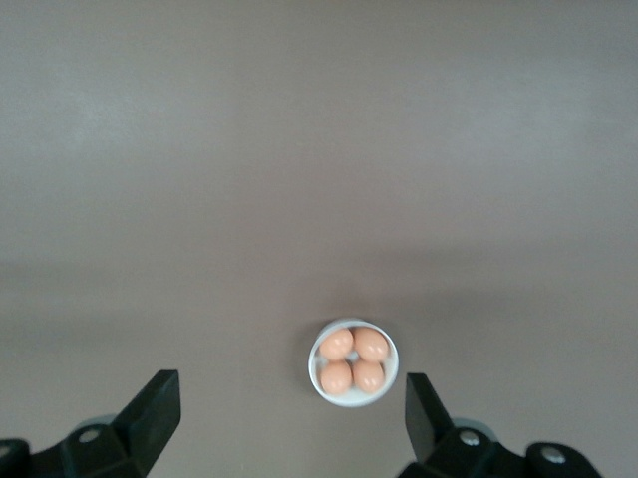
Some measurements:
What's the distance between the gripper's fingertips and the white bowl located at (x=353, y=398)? 38.4 centimetres.
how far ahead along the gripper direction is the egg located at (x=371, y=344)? 32.1 centimetres.
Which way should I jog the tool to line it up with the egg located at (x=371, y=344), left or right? Right.
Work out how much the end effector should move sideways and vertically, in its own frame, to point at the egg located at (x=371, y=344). Right: 7.8 centimetres, down: 11.2 centimetres.
